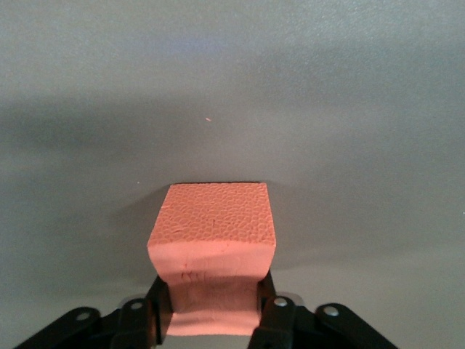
**how far away is the orange block at pixel (212, 245) from the camera in this shot
Report lengths in millimetres.**
122

**How wide is the orange block at pixel (212, 245) from the gripper's point of view, in millimetres?**
54

**Length of the orange block at pixel (212, 245) (longest side), in millimetres?**
82

